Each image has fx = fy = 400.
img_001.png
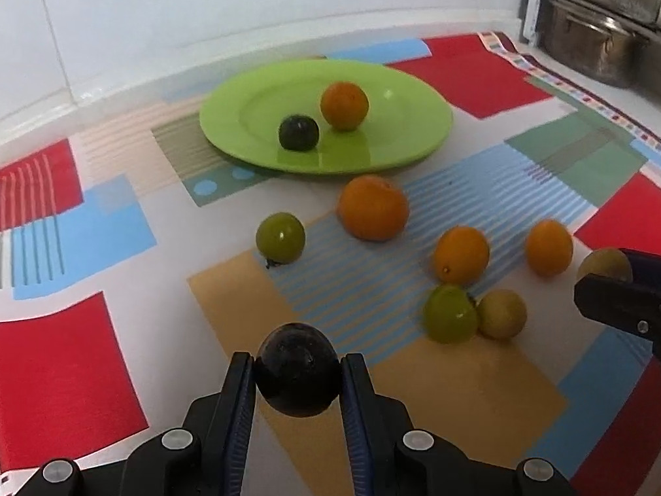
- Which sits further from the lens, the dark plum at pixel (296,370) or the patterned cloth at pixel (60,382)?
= patterned cloth
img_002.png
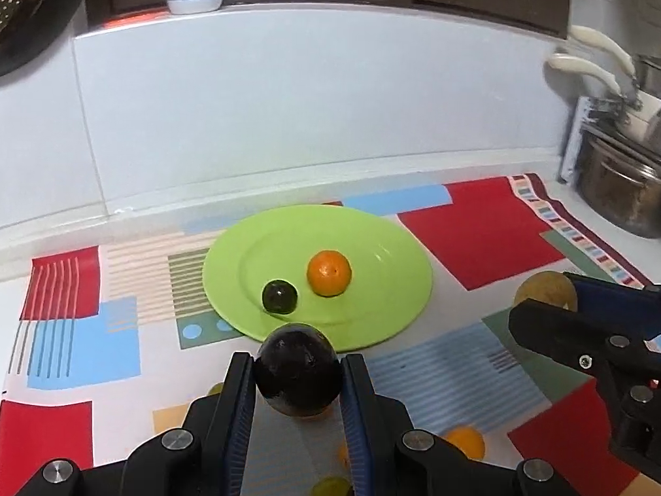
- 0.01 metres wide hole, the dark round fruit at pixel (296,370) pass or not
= Nope.
